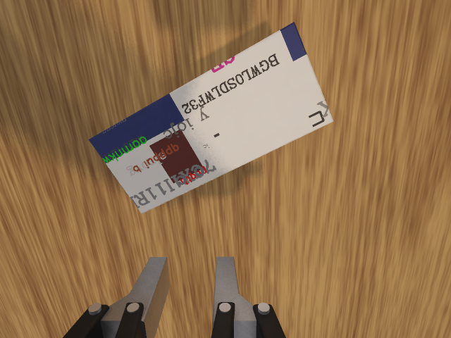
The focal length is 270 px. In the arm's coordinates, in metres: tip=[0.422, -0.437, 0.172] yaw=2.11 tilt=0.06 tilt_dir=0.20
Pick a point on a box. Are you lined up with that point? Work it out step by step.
Box: at (216, 122)
Going straight down, the gripper lands at: (211, 179)
Error right in the picture ≈ 0.012 m
Error up in the picture ≈ 0.073 m
Picture right, in the arm's axes = (cos(yaw), sin(yaw)) = (cos(2.11), sin(2.11)) = (-0.513, 0.858)
Picture up, in the arm's axes = (-sin(yaw), cos(yaw)) = (-0.858, -0.513)
Move = error right × picture right + error up × picture up = 0.012 × (-0.513, 0.858) + 0.073 × (-0.858, -0.513) = (-0.069, -0.027) m
New position = tip + move = (0.422, -0.437) + (-0.069, -0.027) = (0.353, -0.464) m
Distance to move = √((-0.069)² + (-0.027)²) = 0.074 m
Lined up (within 0.02 m)? 0.074 ≥ 0.02, so no
